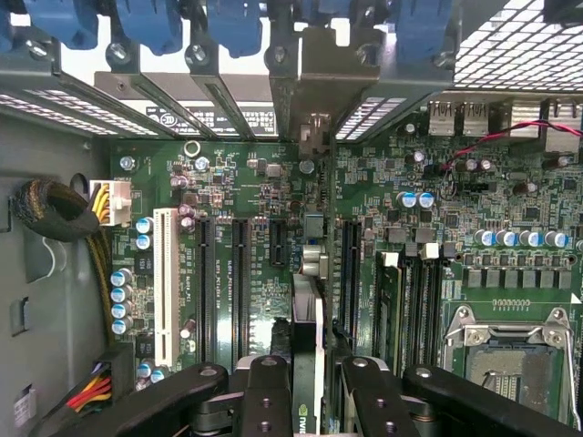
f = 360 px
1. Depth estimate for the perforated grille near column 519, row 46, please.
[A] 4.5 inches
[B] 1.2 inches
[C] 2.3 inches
A
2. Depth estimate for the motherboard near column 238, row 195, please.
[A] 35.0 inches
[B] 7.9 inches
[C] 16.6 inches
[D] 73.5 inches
B
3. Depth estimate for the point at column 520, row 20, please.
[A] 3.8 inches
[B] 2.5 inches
A
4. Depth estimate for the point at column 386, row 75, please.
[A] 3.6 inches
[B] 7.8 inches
A
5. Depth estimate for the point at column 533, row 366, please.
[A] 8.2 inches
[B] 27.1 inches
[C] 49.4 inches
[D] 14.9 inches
A
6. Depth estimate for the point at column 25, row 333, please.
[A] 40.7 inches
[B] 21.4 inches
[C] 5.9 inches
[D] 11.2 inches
C
